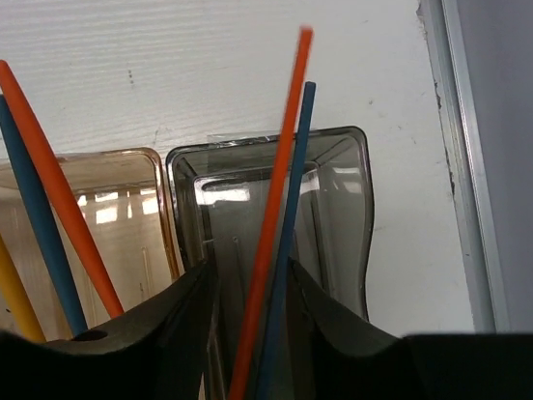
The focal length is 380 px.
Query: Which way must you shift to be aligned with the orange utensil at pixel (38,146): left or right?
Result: left
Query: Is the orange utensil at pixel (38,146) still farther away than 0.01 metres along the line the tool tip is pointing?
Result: Yes
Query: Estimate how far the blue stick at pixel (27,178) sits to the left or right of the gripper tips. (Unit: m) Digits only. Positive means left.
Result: 0.079
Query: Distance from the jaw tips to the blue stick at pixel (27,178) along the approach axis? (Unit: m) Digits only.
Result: 0.016
